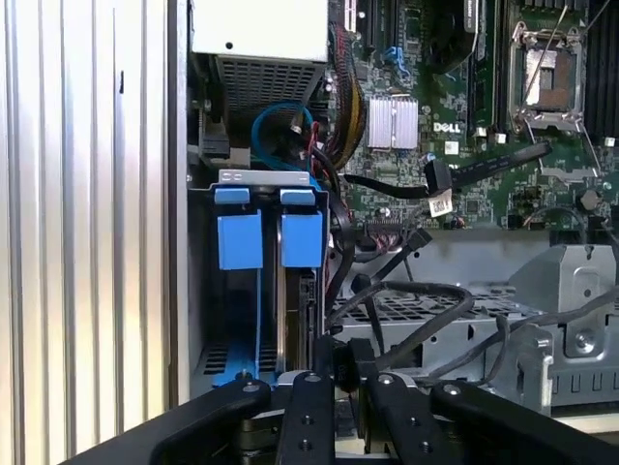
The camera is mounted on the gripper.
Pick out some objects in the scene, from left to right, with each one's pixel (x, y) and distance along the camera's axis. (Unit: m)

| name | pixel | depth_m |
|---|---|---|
| blue cable | [275, 164] | 0.246 |
| black cable | [332, 172] | 0.250 |
| black cable | [346, 232] | 0.229 |
| black cable | [367, 257] | 0.329 |
| black cable | [370, 304] | 0.260 |
| silver heatsink | [393, 122] | 0.326 |
| green motherboard | [463, 118] | 0.342 |
| black cable | [502, 323] | 0.232 |
| metal CPU socket | [545, 77] | 0.354 |

